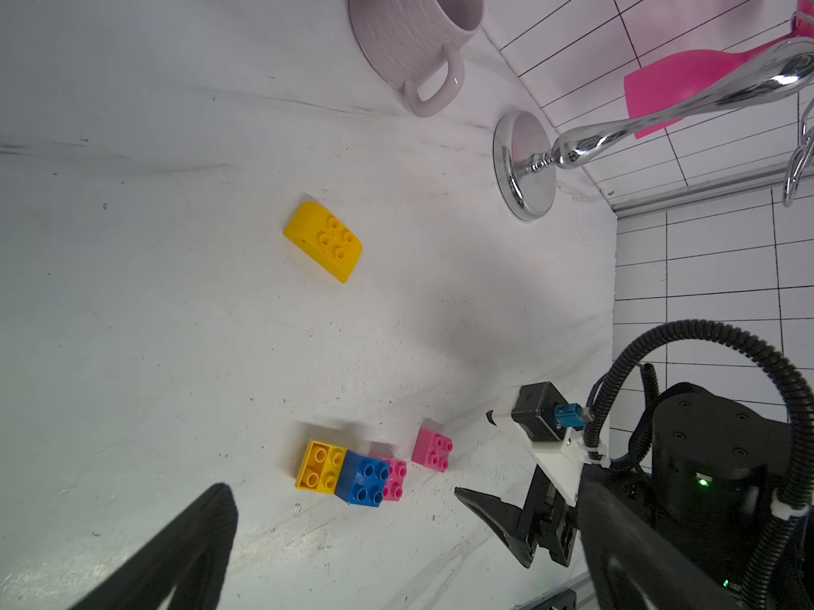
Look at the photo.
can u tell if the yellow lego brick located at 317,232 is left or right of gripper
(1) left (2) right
(1) left

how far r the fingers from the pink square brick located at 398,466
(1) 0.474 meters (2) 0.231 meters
(2) 0.231 meters

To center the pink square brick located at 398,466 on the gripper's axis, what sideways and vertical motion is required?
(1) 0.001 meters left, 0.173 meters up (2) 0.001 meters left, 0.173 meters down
(2) 0.001 meters left, 0.173 meters down

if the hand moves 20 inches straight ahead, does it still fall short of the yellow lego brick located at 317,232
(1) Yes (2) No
(2) No

